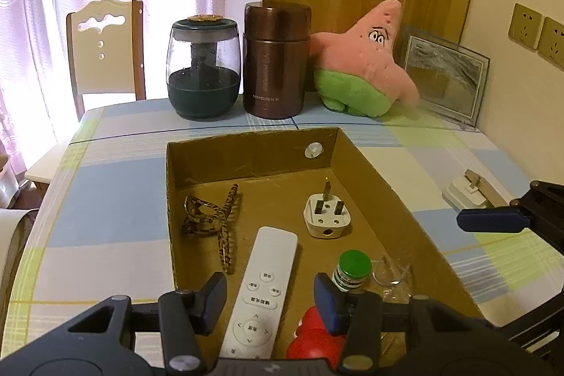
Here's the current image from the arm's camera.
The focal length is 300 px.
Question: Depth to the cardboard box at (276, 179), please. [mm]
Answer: ~371 mm

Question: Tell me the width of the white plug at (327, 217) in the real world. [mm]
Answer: ~46 mm

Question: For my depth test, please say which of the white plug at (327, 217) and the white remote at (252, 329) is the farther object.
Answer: the white plug

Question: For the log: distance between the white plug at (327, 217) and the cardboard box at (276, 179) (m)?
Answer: ~0.095 m

